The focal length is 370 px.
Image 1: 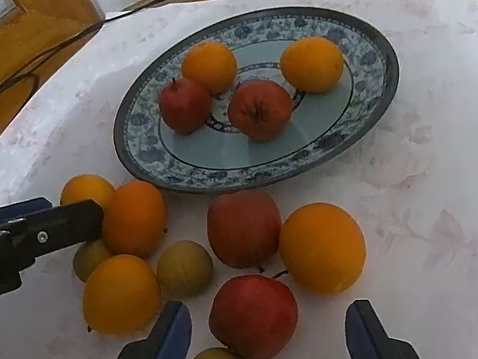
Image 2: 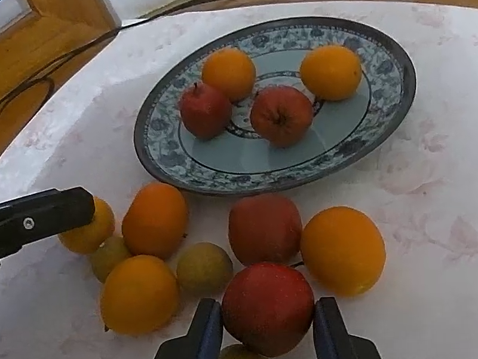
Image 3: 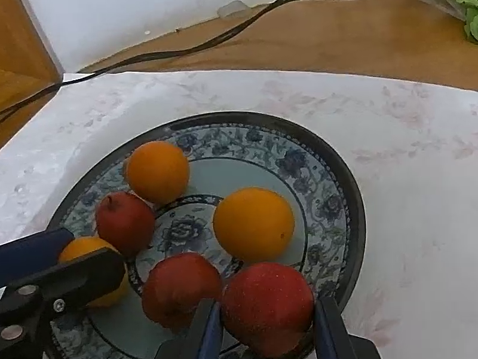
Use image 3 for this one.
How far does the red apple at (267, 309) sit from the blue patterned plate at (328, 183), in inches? 3.5 inches
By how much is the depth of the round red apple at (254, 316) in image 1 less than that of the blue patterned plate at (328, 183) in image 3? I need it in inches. 2.4 inches
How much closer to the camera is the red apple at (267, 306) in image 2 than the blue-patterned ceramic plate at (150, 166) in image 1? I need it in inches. 3.3 inches
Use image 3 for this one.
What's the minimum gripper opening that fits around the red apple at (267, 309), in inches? 1.2 inches
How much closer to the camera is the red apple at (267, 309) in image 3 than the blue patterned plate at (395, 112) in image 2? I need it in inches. 2.8 inches
